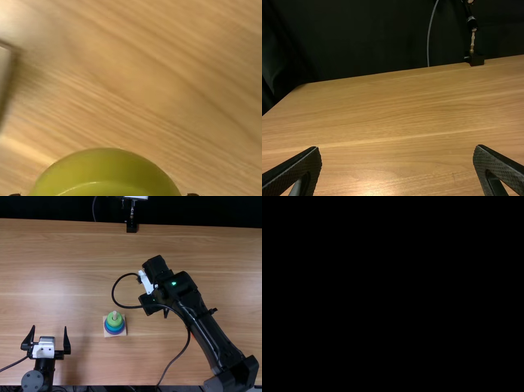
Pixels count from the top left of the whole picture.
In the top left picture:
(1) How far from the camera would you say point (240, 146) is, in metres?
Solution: 0.259 m
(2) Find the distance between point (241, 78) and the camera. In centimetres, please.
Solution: 24.6 cm
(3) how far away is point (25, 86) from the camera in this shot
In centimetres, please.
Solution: 23.5 cm
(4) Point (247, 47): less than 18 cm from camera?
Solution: nope
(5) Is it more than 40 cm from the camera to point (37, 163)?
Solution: nope
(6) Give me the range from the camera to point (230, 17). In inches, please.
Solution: 9.2 in
